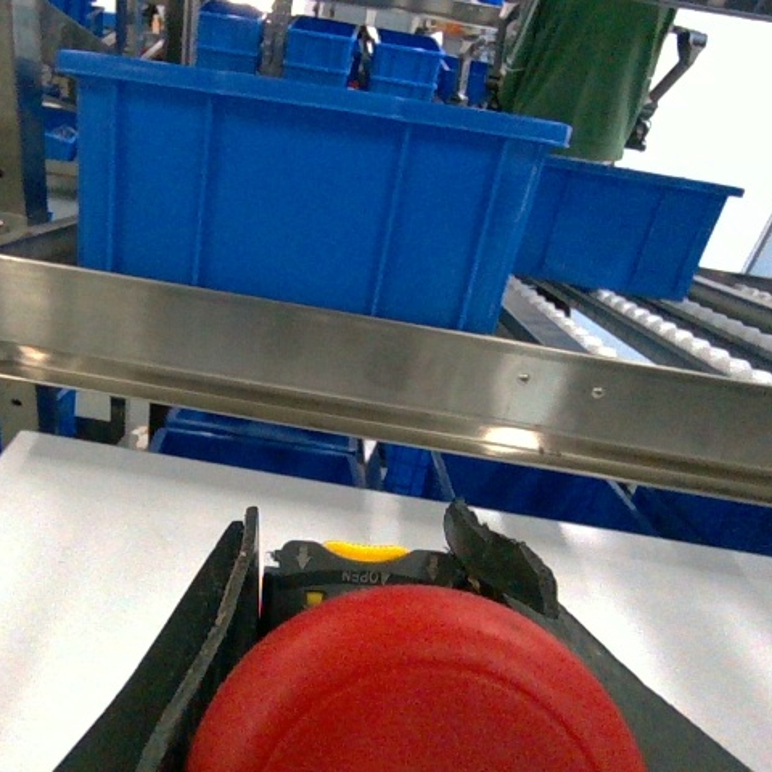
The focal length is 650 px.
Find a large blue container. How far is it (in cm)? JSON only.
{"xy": [309, 193], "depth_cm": 46.1}
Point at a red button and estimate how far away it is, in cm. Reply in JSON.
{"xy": [414, 684], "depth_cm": 6.0}
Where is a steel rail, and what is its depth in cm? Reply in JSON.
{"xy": [293, 362], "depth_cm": 49.6}
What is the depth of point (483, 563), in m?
0.075
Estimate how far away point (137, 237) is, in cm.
48.4
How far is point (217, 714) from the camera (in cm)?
6.5
